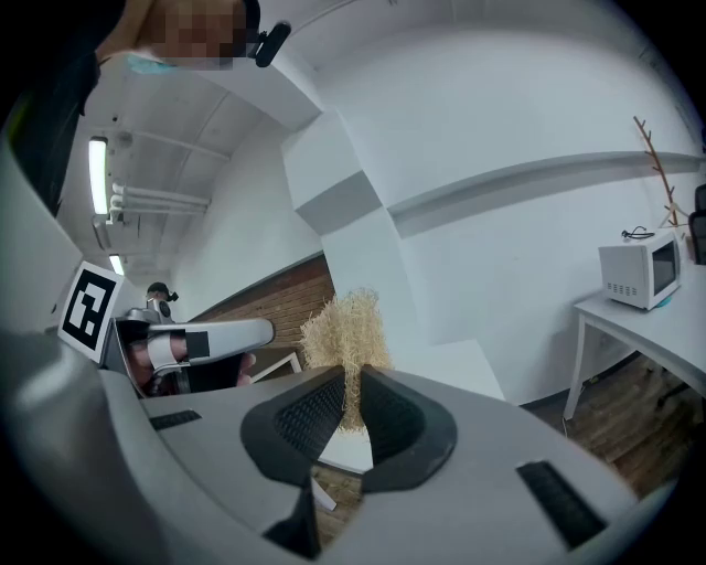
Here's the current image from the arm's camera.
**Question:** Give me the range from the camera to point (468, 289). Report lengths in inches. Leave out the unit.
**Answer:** 28.5

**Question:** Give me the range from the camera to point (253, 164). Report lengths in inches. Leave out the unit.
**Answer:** 45.1

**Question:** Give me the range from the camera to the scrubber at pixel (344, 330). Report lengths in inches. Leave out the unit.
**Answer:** 4.5

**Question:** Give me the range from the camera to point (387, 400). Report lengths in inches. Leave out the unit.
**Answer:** 2.9

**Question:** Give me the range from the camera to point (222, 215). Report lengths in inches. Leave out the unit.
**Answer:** 54.8

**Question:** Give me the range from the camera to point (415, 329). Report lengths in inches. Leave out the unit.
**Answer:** 28.2

